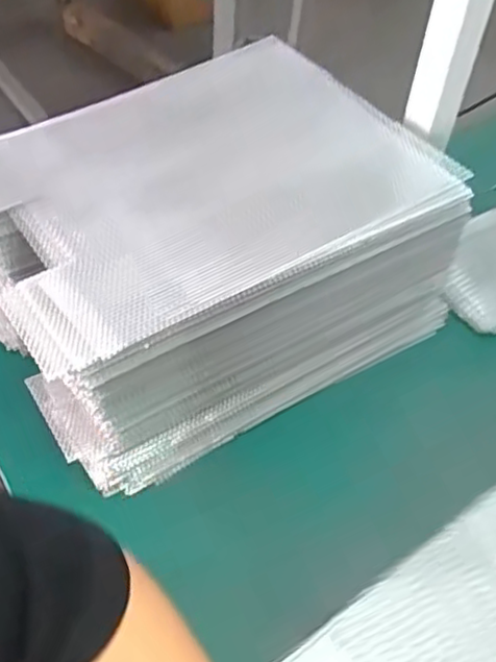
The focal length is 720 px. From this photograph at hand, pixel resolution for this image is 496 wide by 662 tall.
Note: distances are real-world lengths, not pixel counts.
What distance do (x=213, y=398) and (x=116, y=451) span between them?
0.082 meters

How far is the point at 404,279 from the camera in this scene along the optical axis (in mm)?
595

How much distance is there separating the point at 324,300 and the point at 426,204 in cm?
10.5

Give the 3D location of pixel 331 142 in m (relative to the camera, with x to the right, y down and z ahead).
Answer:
(0.065, -0.148, 0.595)

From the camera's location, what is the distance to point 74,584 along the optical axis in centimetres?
32.0

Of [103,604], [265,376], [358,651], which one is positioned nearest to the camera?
[103,604]

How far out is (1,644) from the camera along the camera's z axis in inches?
11.36

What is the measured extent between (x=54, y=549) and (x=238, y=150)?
350 millimetres

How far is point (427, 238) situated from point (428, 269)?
1.59 inches

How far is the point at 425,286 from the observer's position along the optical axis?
24.56 inches

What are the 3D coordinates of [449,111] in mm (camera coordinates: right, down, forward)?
(165, -180, 630)

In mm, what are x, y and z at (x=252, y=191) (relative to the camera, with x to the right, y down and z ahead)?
(2, -105, 563)

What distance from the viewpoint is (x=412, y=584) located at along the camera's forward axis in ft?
1.579

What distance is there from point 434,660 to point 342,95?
1.452 feet

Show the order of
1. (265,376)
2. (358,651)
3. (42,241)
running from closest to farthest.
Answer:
(358,651) → (42,241) → (265,376)

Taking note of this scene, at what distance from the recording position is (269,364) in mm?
548

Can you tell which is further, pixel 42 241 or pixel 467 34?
pixel 467 34

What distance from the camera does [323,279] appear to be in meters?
0.520

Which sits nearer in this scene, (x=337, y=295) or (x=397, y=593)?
(x=397, y=593)

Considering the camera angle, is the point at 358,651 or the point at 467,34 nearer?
the point at 358,651

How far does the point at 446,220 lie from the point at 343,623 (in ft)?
1.009

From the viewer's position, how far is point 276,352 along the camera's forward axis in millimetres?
544

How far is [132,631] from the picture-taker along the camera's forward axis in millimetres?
327
